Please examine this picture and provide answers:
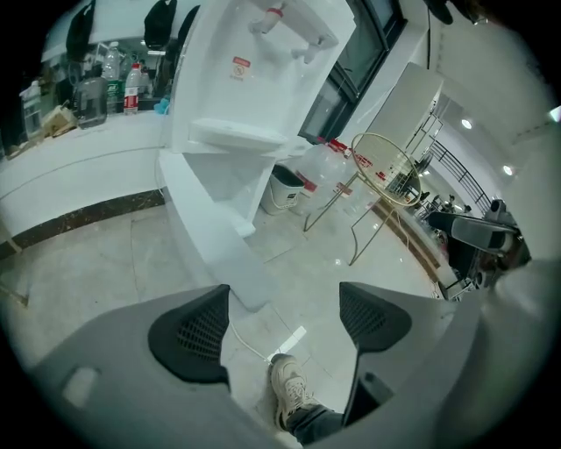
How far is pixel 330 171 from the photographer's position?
703mm

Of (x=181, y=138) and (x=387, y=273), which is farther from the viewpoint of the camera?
(x=387, y=273)

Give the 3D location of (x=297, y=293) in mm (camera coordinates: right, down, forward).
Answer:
(60, 308, 530)

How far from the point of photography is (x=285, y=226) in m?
0.791

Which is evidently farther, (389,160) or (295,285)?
(389,160)

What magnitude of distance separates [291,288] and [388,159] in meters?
1.519

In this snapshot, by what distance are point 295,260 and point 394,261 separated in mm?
1158

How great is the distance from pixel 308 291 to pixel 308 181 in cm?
60.2

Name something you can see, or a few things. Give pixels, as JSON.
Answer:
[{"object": "white cable", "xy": [252, 349]}, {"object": "water dispenser", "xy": [255, 79]}]

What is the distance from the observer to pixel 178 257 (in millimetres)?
421

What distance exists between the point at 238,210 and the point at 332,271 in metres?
0.592

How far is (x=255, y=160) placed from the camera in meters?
0.417

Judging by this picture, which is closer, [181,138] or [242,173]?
[181,138]

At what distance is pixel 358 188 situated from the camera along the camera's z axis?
43.60 inches

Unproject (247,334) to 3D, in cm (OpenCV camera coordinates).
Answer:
(-11.9, 37.3, 35.4)

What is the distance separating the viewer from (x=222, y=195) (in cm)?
58.5

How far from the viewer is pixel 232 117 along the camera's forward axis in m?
0.222

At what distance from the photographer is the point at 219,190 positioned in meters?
0.555
